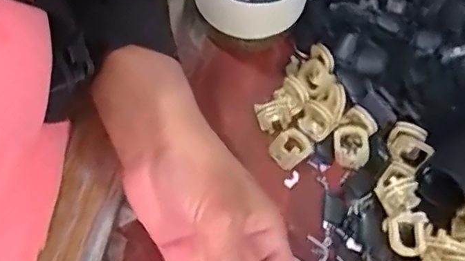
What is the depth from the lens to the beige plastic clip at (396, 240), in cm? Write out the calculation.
Edge pixels: (382, 228), (432, 228)
Real size across the line of sight ~ 2.9 cm
Apparent size = 432 - 382 = 50 px
Focal length ~ 520 px
Depth = focal length * real size / apparent size = 520 * 2.9 / 50 = 30.2 cm
